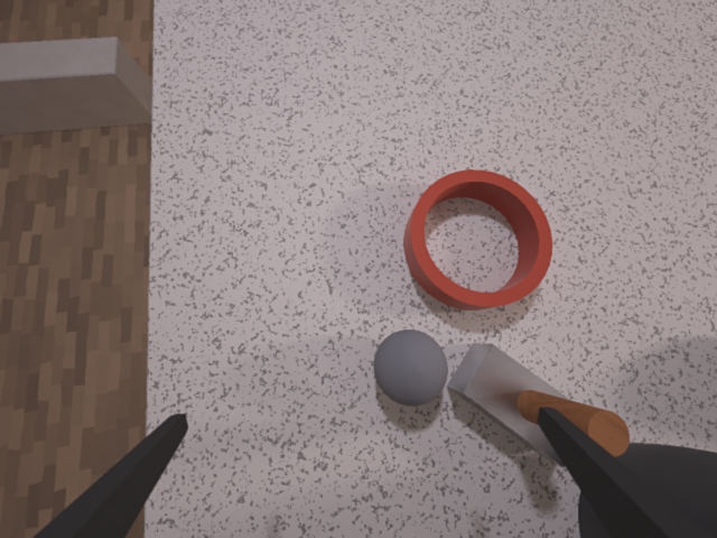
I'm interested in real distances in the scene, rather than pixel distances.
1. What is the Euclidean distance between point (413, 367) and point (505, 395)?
5.9 cm
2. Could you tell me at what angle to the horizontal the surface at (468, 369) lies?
90 degrees
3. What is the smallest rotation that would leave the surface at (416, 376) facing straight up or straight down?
9 degrees
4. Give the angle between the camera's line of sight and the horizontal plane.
77 degrees
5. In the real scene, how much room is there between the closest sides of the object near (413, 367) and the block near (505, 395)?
1.0 cm
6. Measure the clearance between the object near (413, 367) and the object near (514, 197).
2.8 cm
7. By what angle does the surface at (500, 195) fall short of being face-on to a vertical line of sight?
90 degrees
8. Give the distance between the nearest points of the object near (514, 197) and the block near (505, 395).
2.2 cm
